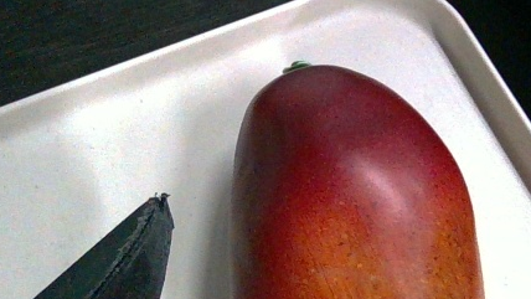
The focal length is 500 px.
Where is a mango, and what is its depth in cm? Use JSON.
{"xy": [351, 227], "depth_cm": 10.5}
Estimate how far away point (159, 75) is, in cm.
18.3
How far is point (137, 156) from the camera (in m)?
0.172
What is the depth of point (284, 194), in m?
0.110
